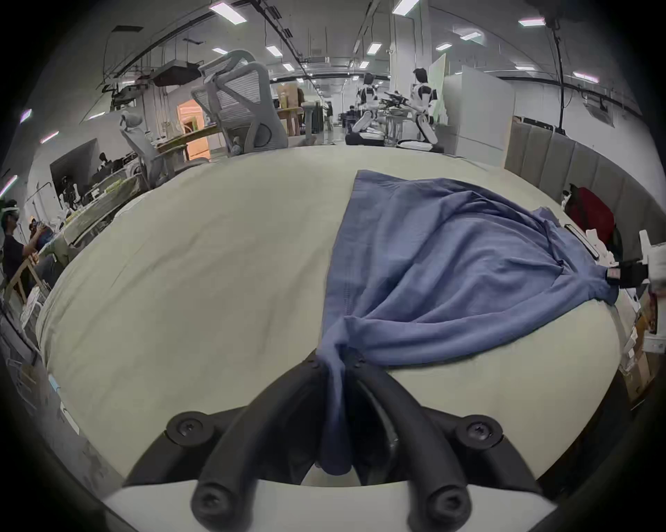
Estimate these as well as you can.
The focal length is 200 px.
What's the camera depth reading for the spot at 503,298 in mm? Return JSON. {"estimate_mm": 150}
Identify whichever of the spot at 439,396 and the spot at 162,263 lies farther from the camera. Return JSON. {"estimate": "spot at 162,263"}
How far does the spot at 413,109 lie from the point of view of this shot in mm? Return JSON. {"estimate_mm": 1978}
distance from the spot at 162,263 to the spot at 413,109 in mm? Return JSON. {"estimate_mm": 3068}
please estimate depth for the spot at 237,361
In mm, please. Return JSON. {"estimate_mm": 123}
The spot at 423,345 is less than 300 mm from camera, true? Return JSON. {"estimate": true}
